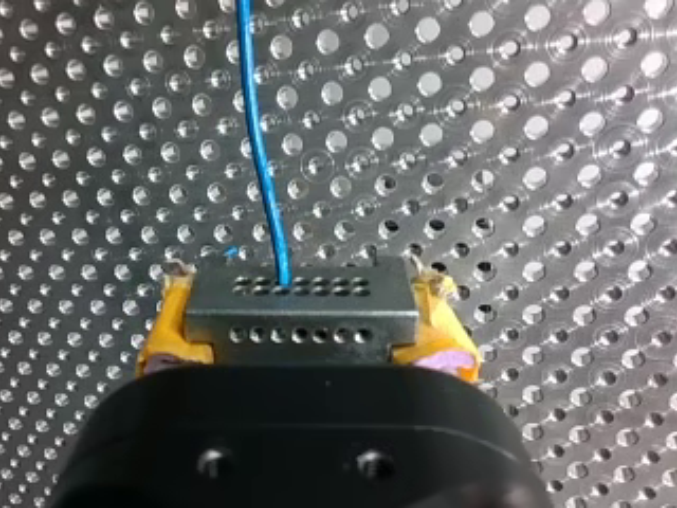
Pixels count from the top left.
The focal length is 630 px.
Tell me the distance from the camera to the connector at pixel (303, 303). A rough figure will do.
=> 12 centimeters
Find the distance between pixel (119, 481) and the camera. A rough figure will do.
=> 7 centimeters
Could you estimate how much farther pixel (37, 81) is from the camera than pixel (119, 405)? A rough figure will do.
=> 21 centimeters
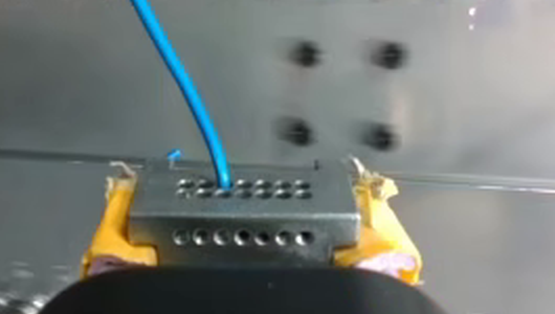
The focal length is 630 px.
Tell me the distance from the camera to the grey connector at pixel (239, 210). A rough figure will do.
=> 12 centimeters
Find the distance between pixel (482, 176) and the camera. A rough figure will do.
=> 24 centimeters
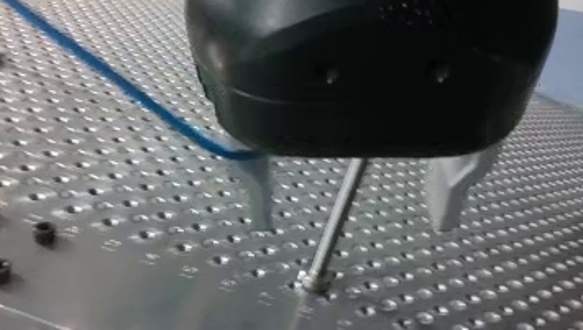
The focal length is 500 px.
Tell me the distance from the camera to the thin post at pixel (334, 225). A rough figure will do.
=> 24 centimeters
Find the distance between pixel (122, 196) and the camera. A rough figure will do.
=> 28 centimeters
